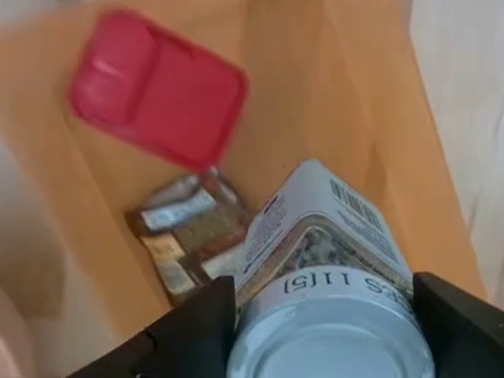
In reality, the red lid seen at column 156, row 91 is 6.4 cm wide.
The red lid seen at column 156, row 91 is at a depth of 17.4 cm.
